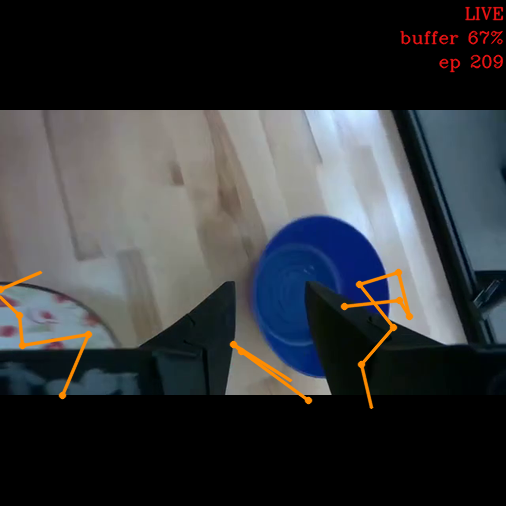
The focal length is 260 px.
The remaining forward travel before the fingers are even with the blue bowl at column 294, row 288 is 0.108m.
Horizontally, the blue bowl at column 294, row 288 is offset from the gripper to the right.
